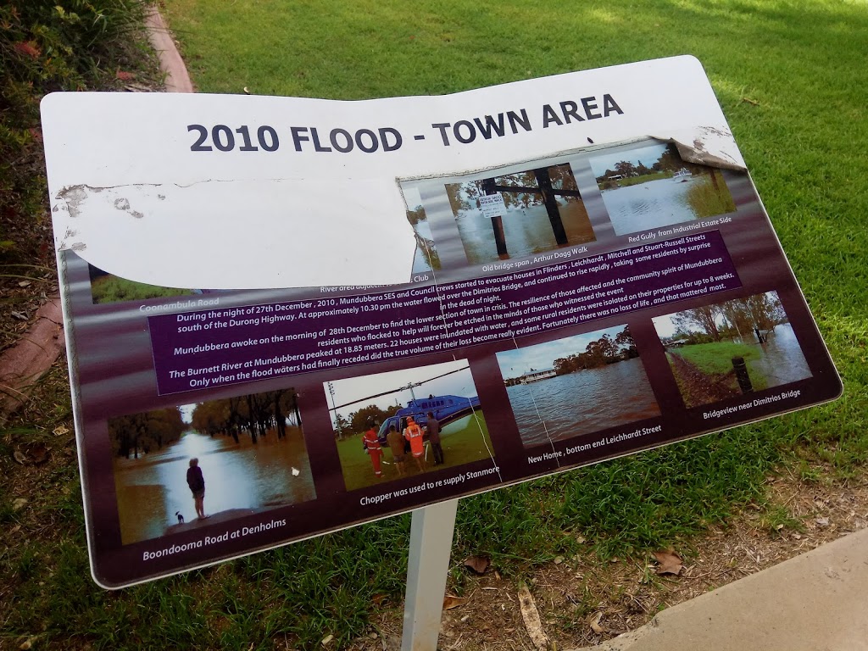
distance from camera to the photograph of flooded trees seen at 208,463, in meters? About 0.95 m
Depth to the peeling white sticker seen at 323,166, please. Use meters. About 1.09 m
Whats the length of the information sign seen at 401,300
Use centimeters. About 86 cm
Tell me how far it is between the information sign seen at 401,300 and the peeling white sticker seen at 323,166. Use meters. About 0.20 m
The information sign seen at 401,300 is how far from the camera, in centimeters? About 106 cm
